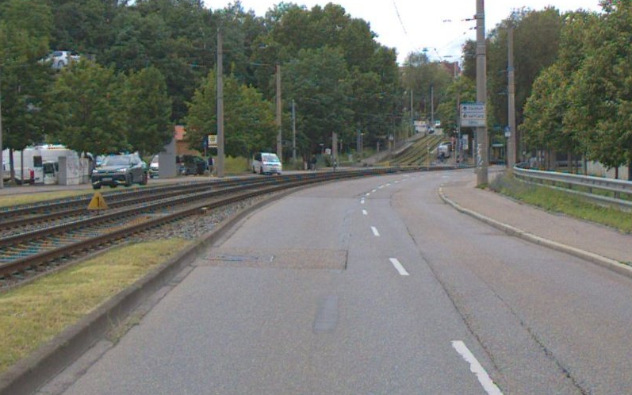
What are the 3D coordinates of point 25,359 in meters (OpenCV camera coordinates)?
(-1.96, 1.04, 8.74)

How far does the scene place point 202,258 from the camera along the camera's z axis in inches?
753

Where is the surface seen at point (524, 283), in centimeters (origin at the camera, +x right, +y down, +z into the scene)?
(261, 103, 1601)

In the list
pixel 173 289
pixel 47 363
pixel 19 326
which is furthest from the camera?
pixel 173 289

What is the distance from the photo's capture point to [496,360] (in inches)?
395

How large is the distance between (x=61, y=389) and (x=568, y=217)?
2343cm

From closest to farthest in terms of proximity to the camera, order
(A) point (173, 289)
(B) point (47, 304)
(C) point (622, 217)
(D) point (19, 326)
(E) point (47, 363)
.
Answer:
1. (E) point (47, 363)
2. (D) point (19, 326)
3. (B) point (47, 304)
4. (A) point (173, 289)
5. (C) point (622, 217)

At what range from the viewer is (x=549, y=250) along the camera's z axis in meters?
22.0

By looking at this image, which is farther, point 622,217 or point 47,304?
point 622,217

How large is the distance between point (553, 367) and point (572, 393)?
36.1 inches

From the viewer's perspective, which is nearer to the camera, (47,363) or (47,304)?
(47,363)

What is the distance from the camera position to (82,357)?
970 centimetres

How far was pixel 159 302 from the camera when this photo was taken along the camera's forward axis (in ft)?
44.7

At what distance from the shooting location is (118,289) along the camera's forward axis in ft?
43.2

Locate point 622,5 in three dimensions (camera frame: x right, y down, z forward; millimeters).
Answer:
(8813, -5260, 36569)

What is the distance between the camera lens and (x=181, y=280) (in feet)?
52.8

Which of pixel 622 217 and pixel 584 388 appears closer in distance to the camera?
pixel 584 388

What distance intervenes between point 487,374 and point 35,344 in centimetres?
329

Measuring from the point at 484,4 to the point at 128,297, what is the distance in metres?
50.2

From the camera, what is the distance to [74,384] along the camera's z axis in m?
8.78

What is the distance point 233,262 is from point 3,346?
923 centimetres

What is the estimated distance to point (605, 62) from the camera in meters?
36.2

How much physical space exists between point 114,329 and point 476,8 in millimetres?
51406
